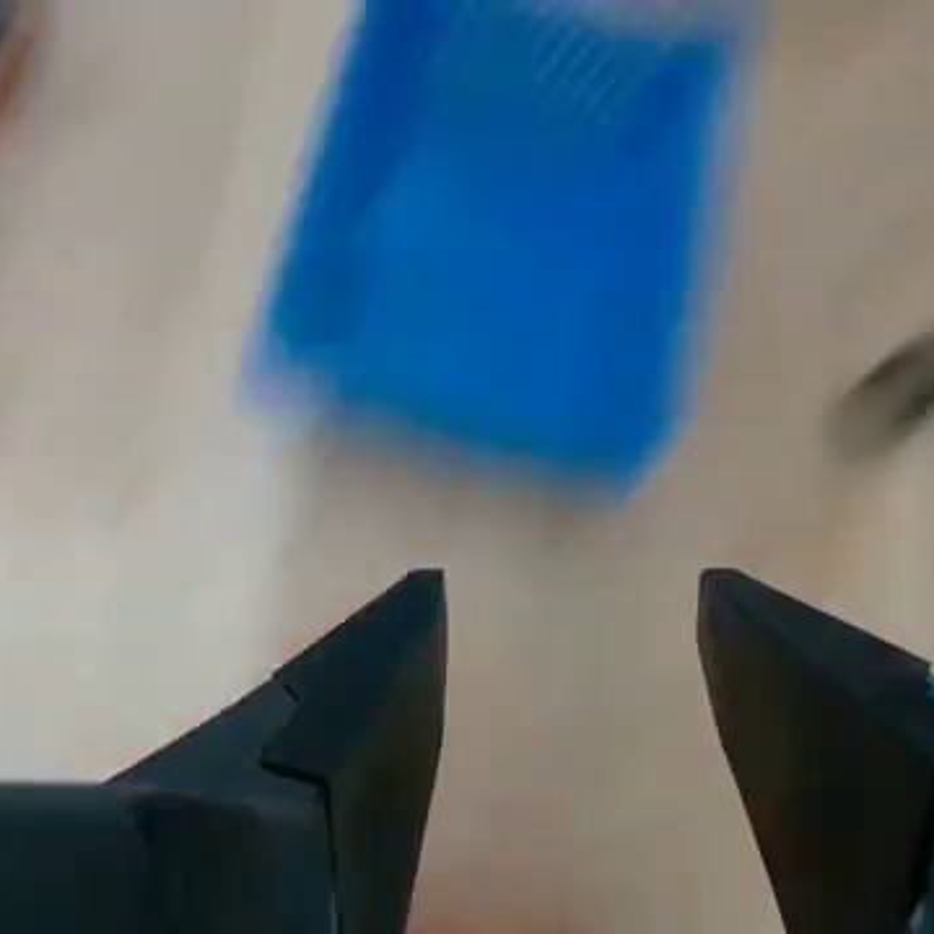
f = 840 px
[request] Could you tell me the side and height adjustment to line the gripper up with the blue basket at (x=481, y=315)?
[reply] 1.6cm to the left; 0.8cm up
[request] Is the gripper going to be short of the blue basket at (x=481, y=315) even after moving 10cm in the direction it points? Write 1 for yes and 0 for no.
[reply] 1
